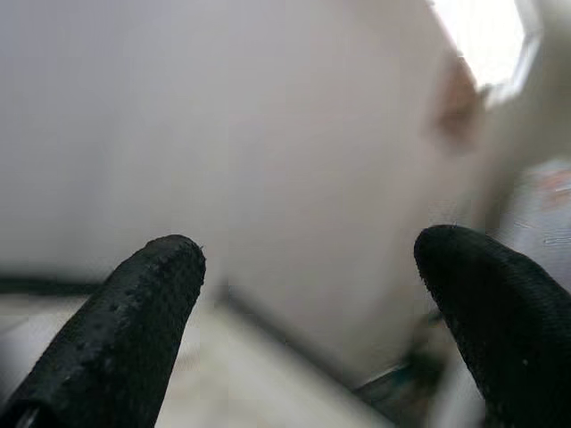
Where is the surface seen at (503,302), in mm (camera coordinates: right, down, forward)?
(41, 17, 68)

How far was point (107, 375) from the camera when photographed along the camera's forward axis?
0.056 meters

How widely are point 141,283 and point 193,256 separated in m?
0.024

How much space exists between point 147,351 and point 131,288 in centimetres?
1.2

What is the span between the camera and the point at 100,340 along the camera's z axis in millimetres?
57

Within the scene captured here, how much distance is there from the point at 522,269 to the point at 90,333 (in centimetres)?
7.9

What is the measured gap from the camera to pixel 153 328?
0.222 feet

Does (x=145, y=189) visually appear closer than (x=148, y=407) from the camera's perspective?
No

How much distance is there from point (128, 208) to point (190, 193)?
0.139m

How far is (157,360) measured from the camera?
0.226 feet

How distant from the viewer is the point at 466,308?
79mm

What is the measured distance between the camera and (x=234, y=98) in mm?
834

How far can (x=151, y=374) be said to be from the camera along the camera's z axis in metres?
0.066

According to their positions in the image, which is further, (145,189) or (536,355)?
(145,189)

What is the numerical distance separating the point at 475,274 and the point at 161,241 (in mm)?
73

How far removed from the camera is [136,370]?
6.2 cm

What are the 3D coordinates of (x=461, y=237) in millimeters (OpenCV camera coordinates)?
(42, 6, 88)

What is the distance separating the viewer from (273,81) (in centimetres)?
88.0

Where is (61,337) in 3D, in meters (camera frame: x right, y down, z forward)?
(-0.037, 0.020, 0.058)
